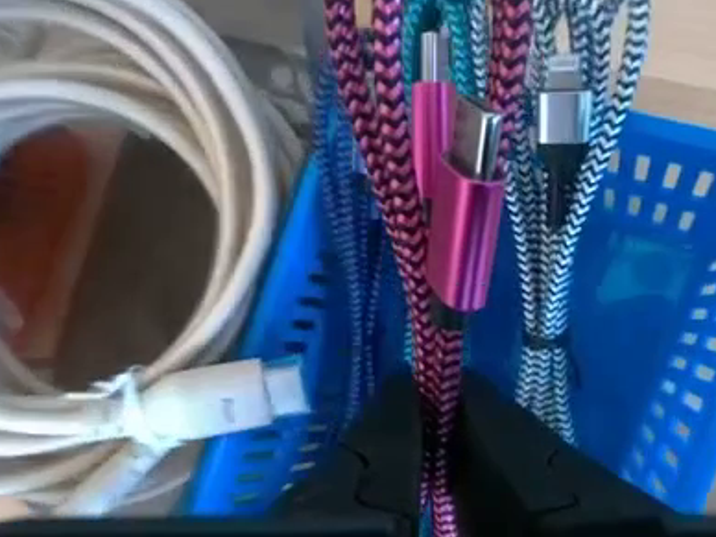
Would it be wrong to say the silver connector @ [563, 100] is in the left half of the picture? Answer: yes
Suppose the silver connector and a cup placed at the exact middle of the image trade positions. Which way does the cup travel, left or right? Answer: right
